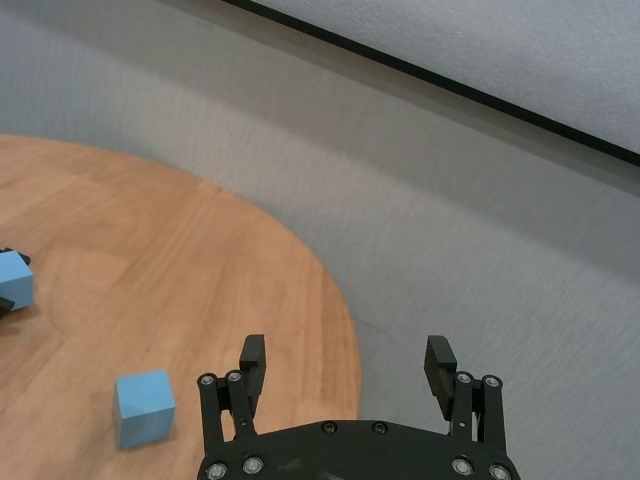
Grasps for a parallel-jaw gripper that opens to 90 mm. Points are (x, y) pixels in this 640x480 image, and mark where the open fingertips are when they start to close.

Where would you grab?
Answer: [[93, 426], [184, 406]]

